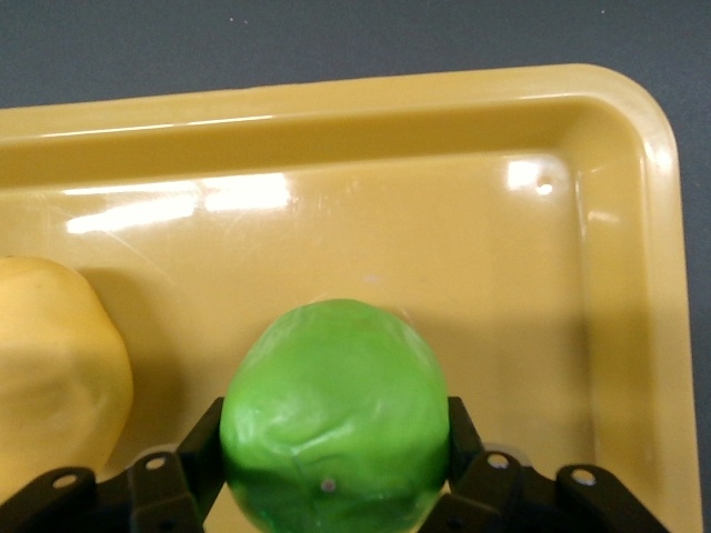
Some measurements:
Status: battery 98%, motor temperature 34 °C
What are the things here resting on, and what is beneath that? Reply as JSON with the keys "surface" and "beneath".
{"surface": "shiny yellow tray", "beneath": "dark grey surface"}

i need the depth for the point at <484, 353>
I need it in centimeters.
The point at <484, 353> sits about 18.6cm away.

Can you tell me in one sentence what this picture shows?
A black gripper is positioned around a round green object over a shiny yellow tray, with a pale yellow rounded object partly visible at the left.

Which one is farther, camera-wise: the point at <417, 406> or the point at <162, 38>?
It would be the point at <162, 38>.

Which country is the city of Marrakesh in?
Marrakesh is in Morocco.

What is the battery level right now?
98%

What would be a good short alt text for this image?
A black gripper around a green rounded object above a yellow tray.

